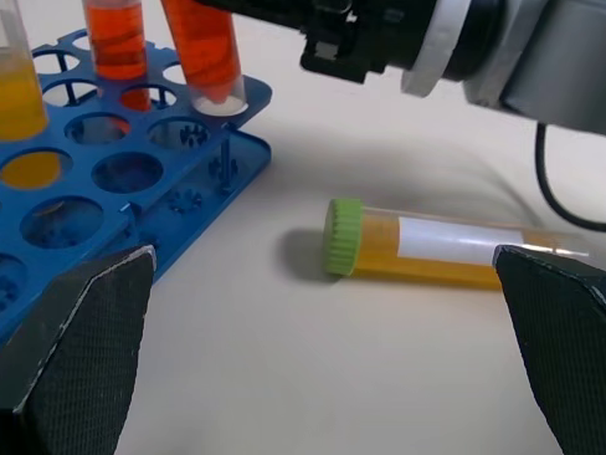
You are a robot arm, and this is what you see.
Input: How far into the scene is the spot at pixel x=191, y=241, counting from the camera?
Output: 232 mm
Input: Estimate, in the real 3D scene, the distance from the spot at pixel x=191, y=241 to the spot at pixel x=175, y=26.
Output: 98 mm
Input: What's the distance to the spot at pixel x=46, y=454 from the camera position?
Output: 58 mm
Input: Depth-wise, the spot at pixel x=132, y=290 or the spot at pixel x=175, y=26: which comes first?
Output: The spot at pixel x=132, y=290
